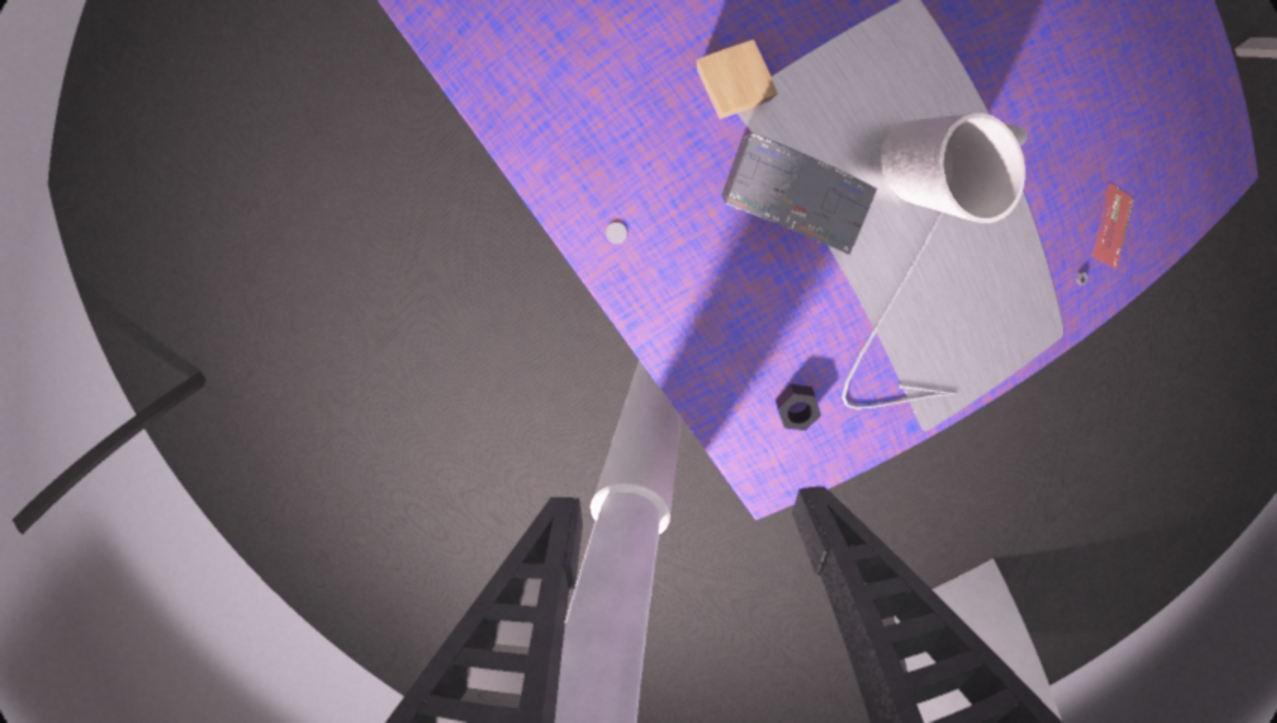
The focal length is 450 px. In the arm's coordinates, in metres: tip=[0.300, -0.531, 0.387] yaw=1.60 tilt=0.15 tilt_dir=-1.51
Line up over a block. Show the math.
Block: pixel (737, 79)
Where the gripper would land: (703, 237)
Error right in the picture ≈ 0.023 m
Error up in the picture ≈ 0.127 m
Picture right, in the arm's axes = (cos(yaw), sin(yaw)) = (cos(1.60), sin(1.60)) = (-0.029, 1.000)
Picture up, in the arm's axes = (-sin(yaw), cos(yaw)) = (-1.000, -0.029)
Move = error right × picture right + error up × picture up = 0.023 × (-0.029, 1.000) + 0.127 × (-1.000, -0.029) = (-0.128, 0.019) m
Goal = tip + move = (0.300, -0.531) + (-0.128, 0.019) = (0.172, -0.512) m
Length of the move = √((-0.128)² + 0.019²) = 0.129 m
Lined up before moving (within 0.02 m)? 0.129 ≥ 0.02, so no
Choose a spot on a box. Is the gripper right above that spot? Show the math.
Box: pixel (798, 192)
Where the gripper would land: (703, 237)
Error right in the picture ≈ 0.061 m
Error up in the picture ≈ 0.047 m
Picture right, in the arm's axes = (cos(yaw), sin(yaw)) = (cos(1.60), sin(1.60)) = (-0.029, 1.000)
Picture up, in the arm's axes = (-sin(yaw), cos(yaw)) = (-1.000, -0.029)
Move = error right × picture right + error up × picture up = 0.061 × (-0.029, 1.000) + 0.047 × (-1.000, -0.029) = (-0.049, 0.060) m
Goal = tip + move = (0.300, -0.531) + (-0.049, 0.060) = (0.251, -0.471) m
Length of the move = √((-0.049)² + 0.060²) = 0.077 m
Lined up (within 0.02 m)? 0.077 ≥ 0.02, so no
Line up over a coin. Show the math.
Coin: pixel (616, 232)
Where the gripper would land: (703, 237)
Error right in the picture ≈ -0.075 m
Error up in the picture ≈ 0.003 m
Picture right, in the arm's axes = (cos(yaw), sin(yaw)) = (cos(1.60), sin(1.60)) = (-0.029, 1.000)
Picture up, in the arm's axes = (-sin(yaw), cos(yaw)) = (-1.000, -0.029)
Move = error right × picture right + error up × picture up = -0.075 × (-0.029, 1.000) + 0.003 × (-1.000, -0.029) = (-0.001, -0.075) m
Goal = tip + move = (0.300, -0.531) + (-0.001, -0.075) = (0.299, -0.606) m
Length of the move = √((-0.001)² + (-0.075)²) = 0.075 m
Lined up before moving (within 0.02 m)? 0.075 ≥ 0.02, so no
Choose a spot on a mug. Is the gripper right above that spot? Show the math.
Mug: pixel (969, 164)
Where the gripper would land: (703, 237)
Error right in the picture ≈ 0.221 m
Error up in the picture ≈ 0.087 m
Picture right, in the arm's axes = (cos(yaw), sin(yaw)) = (cos(1.60), sin(1.60)) = (-0.029, 1.000)
Picture up, in the arm's axes = (-sin(yaw), cos(yaw)) = (-1.000, -0.029)
Move = error right × picture right + error up × picture up = 0.221 × (-0.029, 1.000) + 0.087 × (-1.000, -0.029) = (-0.093, 0.218) m
Goal = tip + move = (0.300, -0.531) + (-0.093, 0.218) = (0.207, -0.313) m
Length of the move = √((-0.093)² + 0.218²) = 0.237 m
Lined up (within 0.02 m)? 0.237 ≥ 0.02, so no
